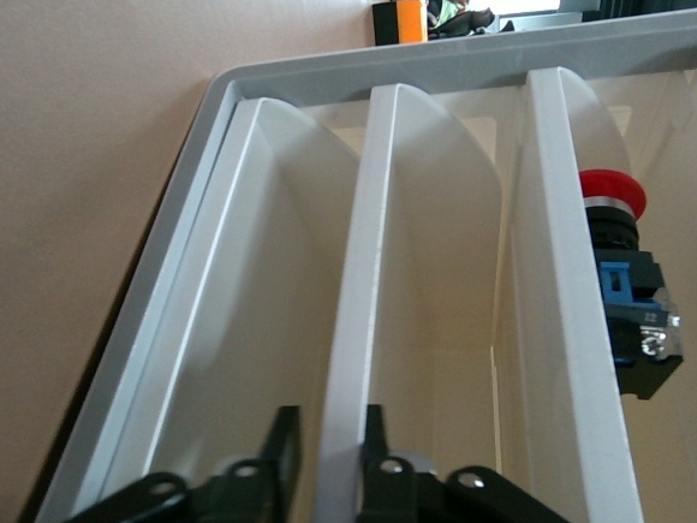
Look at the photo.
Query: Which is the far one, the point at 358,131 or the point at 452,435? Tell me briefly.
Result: That would be the point at 452,435.
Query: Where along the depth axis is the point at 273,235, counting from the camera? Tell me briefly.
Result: I'd estimate 24 cm.
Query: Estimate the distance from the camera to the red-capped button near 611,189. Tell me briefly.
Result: 17 cm from the camera.
